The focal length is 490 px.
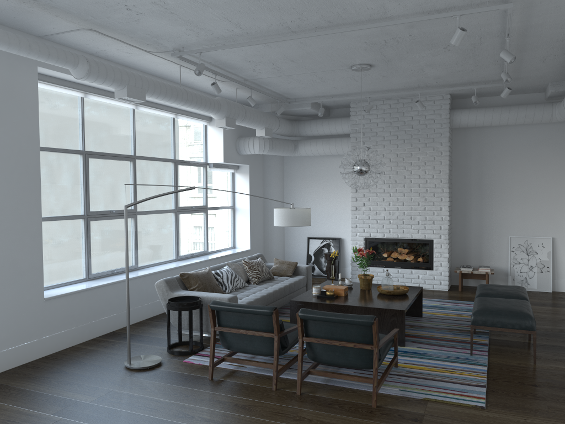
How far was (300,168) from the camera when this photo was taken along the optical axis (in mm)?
9650

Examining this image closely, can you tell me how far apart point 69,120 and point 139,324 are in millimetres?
16959

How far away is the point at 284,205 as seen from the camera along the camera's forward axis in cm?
982

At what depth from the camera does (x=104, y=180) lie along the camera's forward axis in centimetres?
2196

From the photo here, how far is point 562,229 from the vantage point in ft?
25.9

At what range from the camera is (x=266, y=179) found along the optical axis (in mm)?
9645

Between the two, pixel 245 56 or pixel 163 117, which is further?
pixel 163 117

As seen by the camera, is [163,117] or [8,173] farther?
[163,117]

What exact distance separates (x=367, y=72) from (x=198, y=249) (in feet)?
115

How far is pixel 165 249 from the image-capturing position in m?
25.6

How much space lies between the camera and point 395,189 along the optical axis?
27.3ft

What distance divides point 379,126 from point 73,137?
1610cm

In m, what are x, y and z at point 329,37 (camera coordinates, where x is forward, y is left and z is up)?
(4.99, -0.48, 1.78)

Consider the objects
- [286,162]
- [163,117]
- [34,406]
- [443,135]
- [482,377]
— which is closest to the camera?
[34,406]

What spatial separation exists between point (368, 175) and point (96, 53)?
11.3 ft

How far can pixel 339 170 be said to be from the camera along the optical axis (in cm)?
933

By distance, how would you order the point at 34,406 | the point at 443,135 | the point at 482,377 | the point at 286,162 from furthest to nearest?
the point at 286,162 > the point at 443,135 > the point at 482,377 > the point at 34,406

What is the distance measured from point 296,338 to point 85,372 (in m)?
1.97

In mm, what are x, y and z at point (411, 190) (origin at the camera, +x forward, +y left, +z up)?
(8240, -2179, 358)

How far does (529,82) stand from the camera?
717 centimetres

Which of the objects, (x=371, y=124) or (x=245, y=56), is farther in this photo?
(x=371, y=124)

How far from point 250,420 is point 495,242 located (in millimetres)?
6181

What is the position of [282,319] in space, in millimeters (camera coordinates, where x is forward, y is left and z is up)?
(6319, 4, -1386)
